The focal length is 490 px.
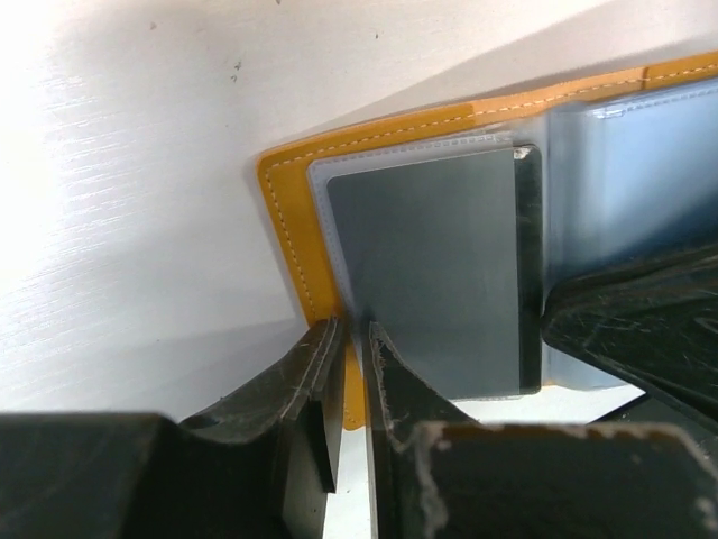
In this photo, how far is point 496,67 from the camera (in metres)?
0.139

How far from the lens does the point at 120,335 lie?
0.129 metres

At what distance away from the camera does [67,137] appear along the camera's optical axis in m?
0.107

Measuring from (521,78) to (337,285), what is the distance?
3.22 inches

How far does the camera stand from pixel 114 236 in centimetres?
11.9

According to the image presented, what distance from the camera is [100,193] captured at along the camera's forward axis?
11.3 centimetres

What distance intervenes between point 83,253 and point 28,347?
0.029 metres

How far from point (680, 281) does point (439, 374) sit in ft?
0.250

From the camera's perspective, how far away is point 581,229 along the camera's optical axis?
0.131 metres

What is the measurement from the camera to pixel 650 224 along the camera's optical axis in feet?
0.429

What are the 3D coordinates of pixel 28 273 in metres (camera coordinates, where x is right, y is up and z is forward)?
(-0.078, -0.001, 0.115)

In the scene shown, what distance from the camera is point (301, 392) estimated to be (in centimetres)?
8.9

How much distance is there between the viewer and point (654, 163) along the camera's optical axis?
0.123m

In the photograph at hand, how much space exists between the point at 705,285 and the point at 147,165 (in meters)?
0.132

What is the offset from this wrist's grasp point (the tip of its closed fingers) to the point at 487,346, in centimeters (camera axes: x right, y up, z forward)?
(4.3, -0.6, 0.5)

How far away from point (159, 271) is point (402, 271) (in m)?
0.066

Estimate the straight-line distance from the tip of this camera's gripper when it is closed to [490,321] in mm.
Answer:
43

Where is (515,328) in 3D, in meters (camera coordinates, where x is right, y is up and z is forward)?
(0.049, -0.018, 0.152)

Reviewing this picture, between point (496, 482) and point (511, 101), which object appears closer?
point (496, 482)

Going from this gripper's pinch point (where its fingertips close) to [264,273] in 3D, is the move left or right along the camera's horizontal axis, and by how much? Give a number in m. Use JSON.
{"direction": "left", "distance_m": 0.024}

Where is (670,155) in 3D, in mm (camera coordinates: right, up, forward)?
(80, 29, 122)

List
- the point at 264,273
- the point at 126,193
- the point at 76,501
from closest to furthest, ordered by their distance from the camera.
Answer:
the point at 76,501, the point at 126,193, the point at 264,273

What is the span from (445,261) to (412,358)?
0.120ft

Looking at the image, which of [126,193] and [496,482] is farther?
[126,193]

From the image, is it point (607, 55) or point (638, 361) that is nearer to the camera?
point (638, 361)

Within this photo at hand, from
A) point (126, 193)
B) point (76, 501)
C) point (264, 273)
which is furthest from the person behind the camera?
point (264, 273)
